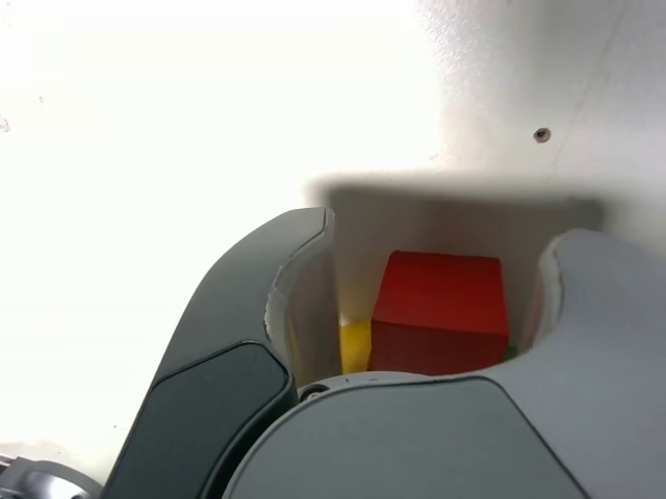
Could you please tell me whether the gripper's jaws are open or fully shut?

Open, with a gap between them

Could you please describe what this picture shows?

A grey robotic gripper is positioned around a red block on a pale, brightly lit surface, with bits of yellow and green visible beside the block.

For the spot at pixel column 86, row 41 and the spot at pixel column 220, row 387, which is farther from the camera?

It would be the spot at pixel column 86, row 41.

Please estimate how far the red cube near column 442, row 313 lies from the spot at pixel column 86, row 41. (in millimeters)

154 mm

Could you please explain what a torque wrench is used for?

A torque wrench is used to tighten bolts or nuts to a specific torque.

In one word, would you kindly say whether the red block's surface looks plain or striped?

Plain

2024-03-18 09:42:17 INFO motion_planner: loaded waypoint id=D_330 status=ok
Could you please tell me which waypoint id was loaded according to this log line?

The loaded waypoint id was D_330.

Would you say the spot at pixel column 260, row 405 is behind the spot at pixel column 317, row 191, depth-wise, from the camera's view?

no

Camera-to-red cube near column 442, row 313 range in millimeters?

Looks like 125 mm.

